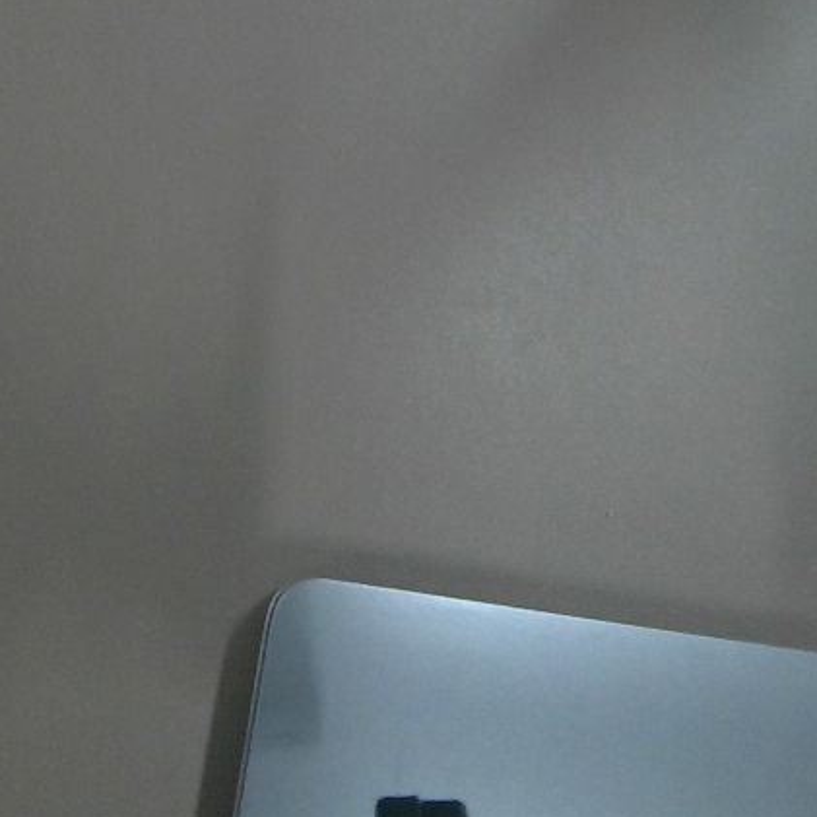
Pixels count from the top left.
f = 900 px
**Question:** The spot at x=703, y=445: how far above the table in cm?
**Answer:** 0.0 cm.

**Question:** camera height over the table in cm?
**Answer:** 21.5 cm.

